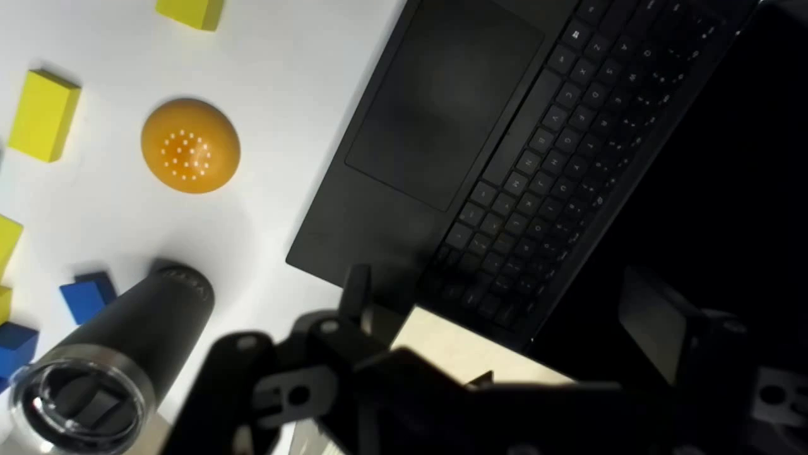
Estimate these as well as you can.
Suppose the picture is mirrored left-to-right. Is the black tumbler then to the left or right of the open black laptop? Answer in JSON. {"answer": "right"}
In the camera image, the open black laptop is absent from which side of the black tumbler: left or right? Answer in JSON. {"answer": "left"}
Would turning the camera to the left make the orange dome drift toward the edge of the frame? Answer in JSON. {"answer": "no"}
